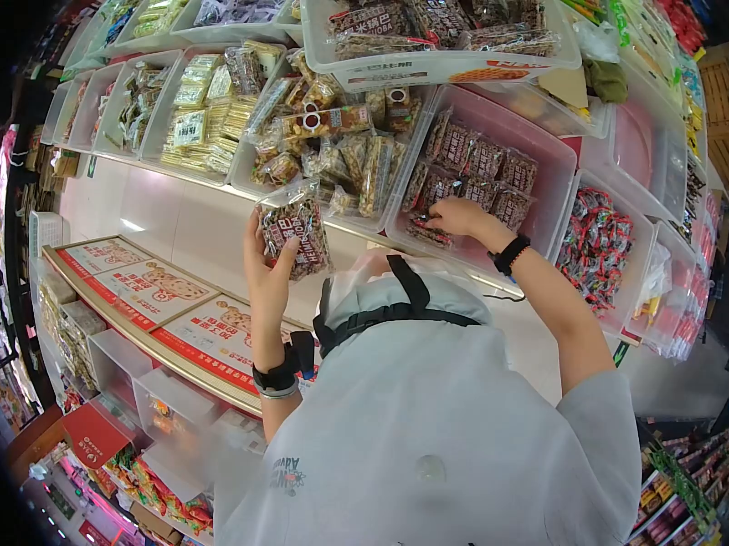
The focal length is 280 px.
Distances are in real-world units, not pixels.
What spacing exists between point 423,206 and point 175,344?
94.3 cm

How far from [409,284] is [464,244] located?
254 millimetres

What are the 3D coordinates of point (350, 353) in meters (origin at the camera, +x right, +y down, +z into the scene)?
(-0.015, 0.084, 0.286)

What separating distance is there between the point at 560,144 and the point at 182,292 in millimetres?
1531

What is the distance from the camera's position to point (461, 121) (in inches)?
19.38

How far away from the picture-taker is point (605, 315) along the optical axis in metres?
0.496

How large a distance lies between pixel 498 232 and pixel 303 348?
1.054 feet

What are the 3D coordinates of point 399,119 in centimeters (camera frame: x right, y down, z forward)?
(5.5, -26.3, 42.7)

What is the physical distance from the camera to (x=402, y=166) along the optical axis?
42.8cm

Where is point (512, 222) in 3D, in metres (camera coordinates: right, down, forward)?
(0.306, -0.106, 0.518)

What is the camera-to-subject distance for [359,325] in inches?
14.02

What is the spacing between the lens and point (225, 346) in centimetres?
97.9

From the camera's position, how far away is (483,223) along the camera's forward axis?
0.372 m

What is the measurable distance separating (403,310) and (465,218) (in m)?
0.166

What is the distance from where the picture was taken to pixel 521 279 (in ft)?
1.088

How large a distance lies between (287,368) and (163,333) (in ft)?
2.770

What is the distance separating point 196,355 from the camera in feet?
2.778

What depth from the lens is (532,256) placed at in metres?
0.316
